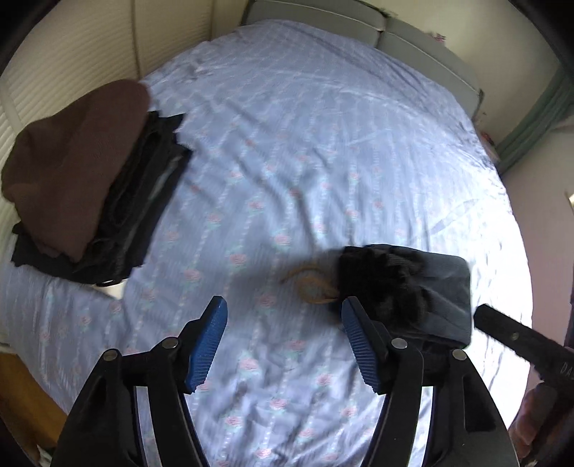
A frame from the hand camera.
Q1. Is the spot at pixel (172, 327) nearer to the point the photo was taken from than the spot at pixel (407, 143)?
A1. Yes

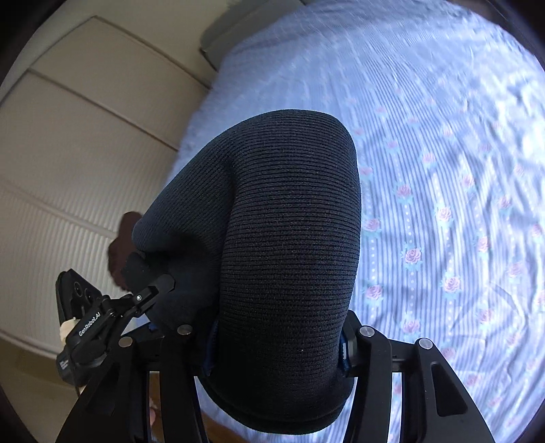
Q2. Is the spot at pixel (146, 199) nearer to the point the photo was taken from than the spot at pixel (331, 143)?
A2. No

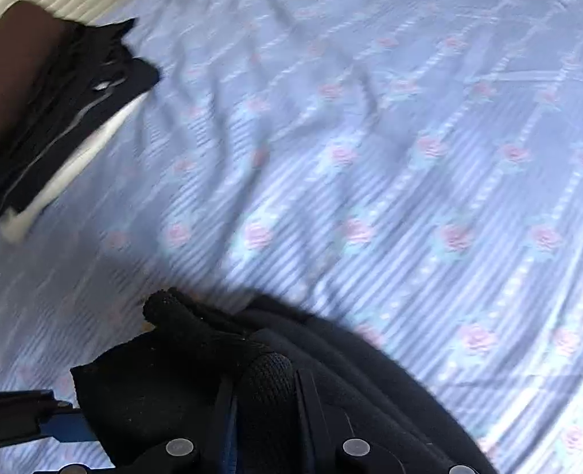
Q3. Is the spot at pixel (437, 46) nearer to the point the photo was taken from than the spot at pixel (553, 376)?
A3. No

